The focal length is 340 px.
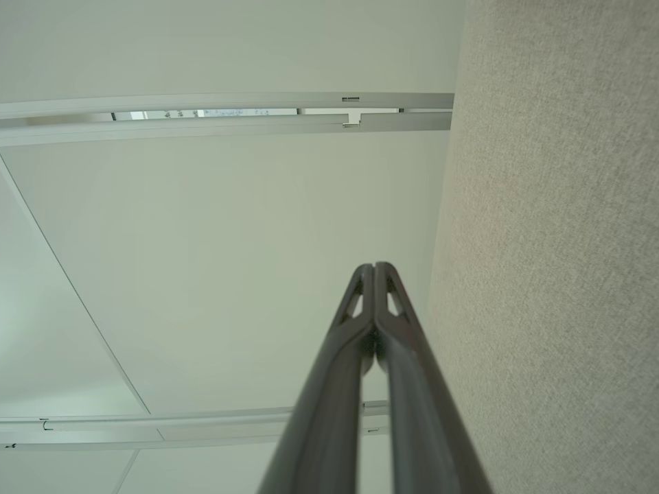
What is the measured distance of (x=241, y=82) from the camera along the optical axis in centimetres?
68.4

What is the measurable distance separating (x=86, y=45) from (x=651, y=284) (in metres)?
0.898

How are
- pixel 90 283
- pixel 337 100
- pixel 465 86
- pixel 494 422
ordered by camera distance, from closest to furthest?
pixel 494 422
pixel 465 86
pixel 337 100
pixel 90 283

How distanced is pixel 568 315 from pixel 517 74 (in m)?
0.168

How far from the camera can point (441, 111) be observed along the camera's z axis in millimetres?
690

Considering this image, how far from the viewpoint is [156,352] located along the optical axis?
1075mm

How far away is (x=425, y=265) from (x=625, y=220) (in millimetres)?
760

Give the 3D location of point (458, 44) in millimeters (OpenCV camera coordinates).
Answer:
(245, -389, 617)

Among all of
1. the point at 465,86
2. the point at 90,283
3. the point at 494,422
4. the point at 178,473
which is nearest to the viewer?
the point at 494,422

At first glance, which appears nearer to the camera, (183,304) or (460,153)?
(460,153)

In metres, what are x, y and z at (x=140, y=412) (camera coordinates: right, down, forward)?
(-0.662, 0.582, 1.234)

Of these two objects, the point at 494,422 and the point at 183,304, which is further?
the point at 183,304

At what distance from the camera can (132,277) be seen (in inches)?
36.74

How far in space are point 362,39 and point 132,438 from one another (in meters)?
1.510

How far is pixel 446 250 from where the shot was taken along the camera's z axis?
41.8 cm

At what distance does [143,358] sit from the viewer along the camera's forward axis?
1.091 metres

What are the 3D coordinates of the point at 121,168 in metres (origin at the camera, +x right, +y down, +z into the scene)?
(-0.460, -0.174, 0.782)

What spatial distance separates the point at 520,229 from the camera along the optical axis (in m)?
0.228

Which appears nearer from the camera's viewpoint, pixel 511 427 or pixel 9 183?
pixel 511 427

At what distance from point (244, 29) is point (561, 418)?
0.739 m

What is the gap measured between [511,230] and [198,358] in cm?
106.6

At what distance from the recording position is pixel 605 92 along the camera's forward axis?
0.482 ft

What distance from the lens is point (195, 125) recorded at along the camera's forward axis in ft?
2.360
